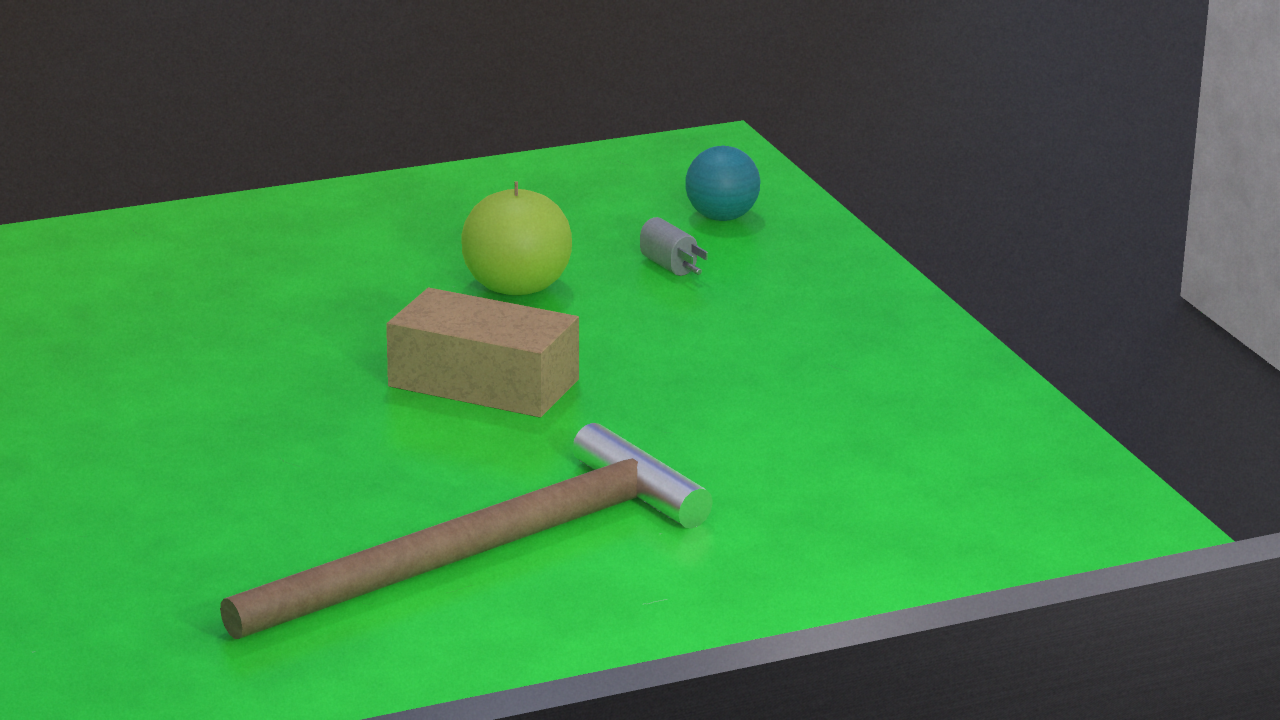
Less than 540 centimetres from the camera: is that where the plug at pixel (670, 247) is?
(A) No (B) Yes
(B) Yes
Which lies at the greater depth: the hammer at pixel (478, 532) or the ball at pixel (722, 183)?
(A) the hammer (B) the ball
(B) the ball
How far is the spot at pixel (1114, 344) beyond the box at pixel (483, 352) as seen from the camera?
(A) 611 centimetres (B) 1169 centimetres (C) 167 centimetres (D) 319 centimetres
(C) 167 centimetres
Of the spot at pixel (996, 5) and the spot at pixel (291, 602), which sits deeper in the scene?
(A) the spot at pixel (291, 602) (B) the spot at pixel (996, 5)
(B) the spot at pixel (996, 5)
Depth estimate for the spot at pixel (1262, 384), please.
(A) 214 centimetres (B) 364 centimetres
(B) 364 centimetres
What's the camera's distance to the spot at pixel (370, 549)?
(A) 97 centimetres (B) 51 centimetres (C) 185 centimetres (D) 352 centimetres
(C) 185 centimetres
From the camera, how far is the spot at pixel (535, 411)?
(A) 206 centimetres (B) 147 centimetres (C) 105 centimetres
(A) 206 centimetres
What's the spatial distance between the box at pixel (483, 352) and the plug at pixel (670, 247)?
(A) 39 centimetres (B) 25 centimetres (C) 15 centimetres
(B) 25 centimetres
